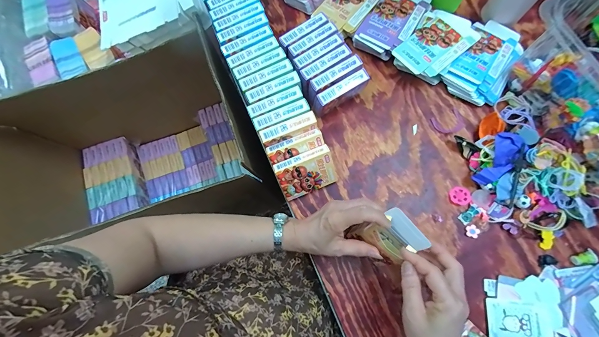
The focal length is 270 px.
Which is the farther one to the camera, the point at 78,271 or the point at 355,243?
the point at 355,243

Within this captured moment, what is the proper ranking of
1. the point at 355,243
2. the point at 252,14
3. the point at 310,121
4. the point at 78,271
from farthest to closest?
the point at 252,14
the point at 310,121
the point at 355,243
the point at 78,271

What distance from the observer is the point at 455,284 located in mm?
324

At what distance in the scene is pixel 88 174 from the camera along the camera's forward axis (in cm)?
85.8

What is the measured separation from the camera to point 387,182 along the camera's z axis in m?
0.472

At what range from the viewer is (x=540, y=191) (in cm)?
43.6

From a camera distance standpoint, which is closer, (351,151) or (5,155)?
(351,151)

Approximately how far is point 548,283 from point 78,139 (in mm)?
1149

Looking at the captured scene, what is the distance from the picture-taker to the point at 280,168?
42.9cm

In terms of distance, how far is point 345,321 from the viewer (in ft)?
1.394

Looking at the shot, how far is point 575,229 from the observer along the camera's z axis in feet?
1.433

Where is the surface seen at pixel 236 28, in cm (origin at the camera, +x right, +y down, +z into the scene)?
(-11.0, -24.2, 47.8)

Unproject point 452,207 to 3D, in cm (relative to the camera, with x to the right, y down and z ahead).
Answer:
(25.4, 6.6, 45.8)

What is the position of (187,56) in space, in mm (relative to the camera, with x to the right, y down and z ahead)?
(-243, -244, 597)

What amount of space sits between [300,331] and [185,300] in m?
0.195

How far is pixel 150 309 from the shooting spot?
0.222 metres

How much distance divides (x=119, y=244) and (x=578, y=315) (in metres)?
0.643

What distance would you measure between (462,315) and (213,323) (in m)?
0.264

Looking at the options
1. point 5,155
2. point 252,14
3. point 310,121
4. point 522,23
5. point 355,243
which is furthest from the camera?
point 5,155

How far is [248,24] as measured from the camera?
479 mm

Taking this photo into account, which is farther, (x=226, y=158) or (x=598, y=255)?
(x=226, y=158)

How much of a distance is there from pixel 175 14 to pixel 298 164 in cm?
38.1

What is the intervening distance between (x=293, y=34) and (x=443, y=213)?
39.4cm
